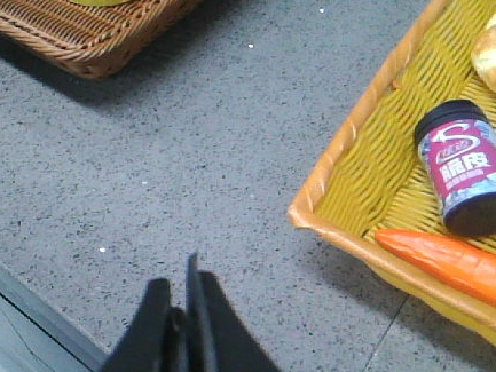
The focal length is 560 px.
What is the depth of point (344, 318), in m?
0.34
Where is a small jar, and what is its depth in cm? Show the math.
Pixel: (482, 202)
Endpoints: (435, 108), (495, 231)
Apparent size = sqrt((495 - 435)**2 + (231 - 108)**2) = 137 px
Real size ~ 8.6 cm
Distance from the camera = focal length * real size / apparent size = 560 * 8.6 / 137 = 35.2 cm
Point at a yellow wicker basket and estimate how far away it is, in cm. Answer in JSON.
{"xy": [368, 184], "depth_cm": 36.3}
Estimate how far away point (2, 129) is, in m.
0.47
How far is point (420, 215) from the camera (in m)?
0.37
